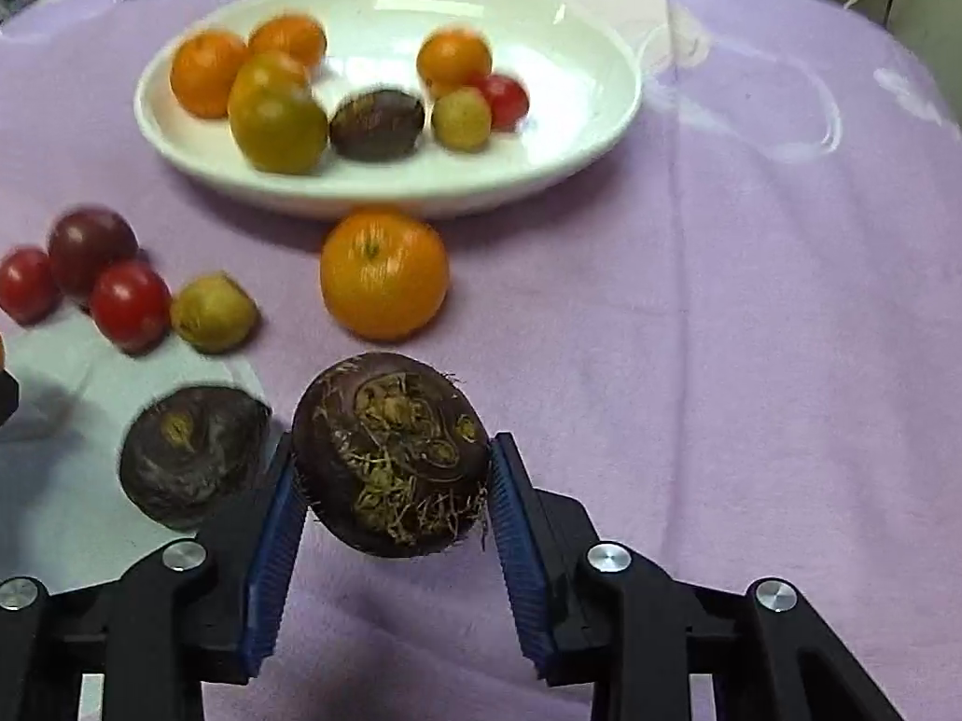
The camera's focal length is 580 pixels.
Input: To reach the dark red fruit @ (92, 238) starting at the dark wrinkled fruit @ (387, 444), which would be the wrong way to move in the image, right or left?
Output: right
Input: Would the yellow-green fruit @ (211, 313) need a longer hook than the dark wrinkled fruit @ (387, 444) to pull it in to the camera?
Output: yes
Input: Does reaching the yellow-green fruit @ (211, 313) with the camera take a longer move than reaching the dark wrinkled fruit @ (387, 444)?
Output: yes
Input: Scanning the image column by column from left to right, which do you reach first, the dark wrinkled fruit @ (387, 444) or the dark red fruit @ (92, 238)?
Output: the dark red fruit
